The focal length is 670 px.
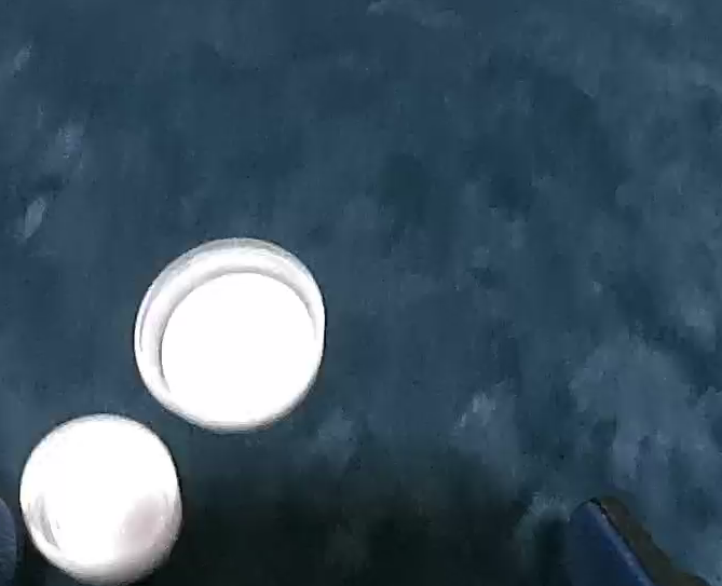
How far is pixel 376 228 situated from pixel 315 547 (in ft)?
0.28

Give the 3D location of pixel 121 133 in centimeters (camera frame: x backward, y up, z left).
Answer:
(-18.6, 4.9, 7.1)

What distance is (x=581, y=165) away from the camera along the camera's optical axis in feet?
0.64

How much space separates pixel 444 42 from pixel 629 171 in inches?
2.89

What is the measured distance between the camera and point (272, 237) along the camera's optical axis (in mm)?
173

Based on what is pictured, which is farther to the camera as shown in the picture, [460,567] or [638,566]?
[460,567]

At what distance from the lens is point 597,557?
10.2cm

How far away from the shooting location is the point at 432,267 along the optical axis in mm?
175

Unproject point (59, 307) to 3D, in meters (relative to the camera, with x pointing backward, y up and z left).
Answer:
(-0.162, -0.003, 0.079)

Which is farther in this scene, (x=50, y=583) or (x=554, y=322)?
(x=554, y=322)

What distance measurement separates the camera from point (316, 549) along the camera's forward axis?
0.14 meters

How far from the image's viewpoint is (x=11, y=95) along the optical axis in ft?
0.62

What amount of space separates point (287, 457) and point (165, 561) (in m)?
0.04

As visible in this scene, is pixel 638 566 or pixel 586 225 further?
pixel 586 225

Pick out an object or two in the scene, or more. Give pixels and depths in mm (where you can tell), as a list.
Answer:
- smaller plastic cap [99,500]
- wide shallow plastic lid [229,332]
- dark blue plush blanket [507,90]: 203 mm

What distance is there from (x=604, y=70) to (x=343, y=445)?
0.517 ft

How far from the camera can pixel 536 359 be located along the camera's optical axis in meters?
0.17

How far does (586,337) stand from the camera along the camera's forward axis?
0.17 meters
